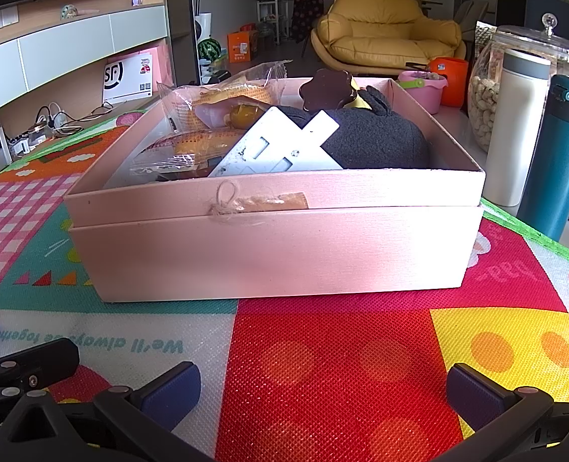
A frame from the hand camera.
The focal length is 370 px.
[request] Between the point at (19, 169) and the point at (105, 210), what's closest to the camera?
A) the point at (105, 210) B) the point at (19, 169)
[reply] A
[request] camera to the point at (158, 234) distance pls
A) 29.8 inches B) 6.4 inches C) 64.7 inches D) 13.8 inches
[reply] B
[request] camera to the point at (127, 68) distance pls
A) 38.3 inches B) 21.4 inches C) 12.0 inches D) 68.3 inches
[reply] D
[request] Depth of the point at (79, 445) from the viewer?
A) 0.5 inches B) 0.8 inches C) 2.2 inches D) 1.3 inches
[reply] C
[request] the point at (368, 157) vs the point at (499, 22), which is further away
A) the point at (368, 157) B) the point at (499, 22)
[reply] B
[request] In the actual world, the point at (499, 22) is how far from the point at (19, 169)?
A) 97.1 inches B) 202.3 inches
[reply] A
